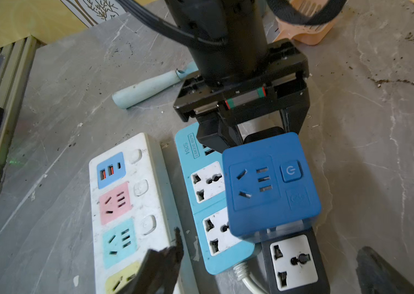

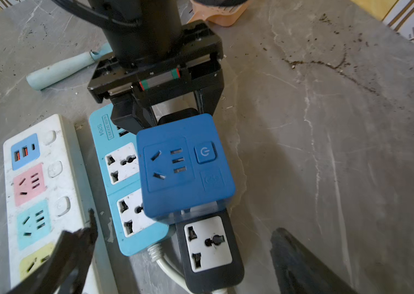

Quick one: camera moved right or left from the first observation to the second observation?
right
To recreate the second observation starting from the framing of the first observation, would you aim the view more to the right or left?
right
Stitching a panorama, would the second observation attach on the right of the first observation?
yes
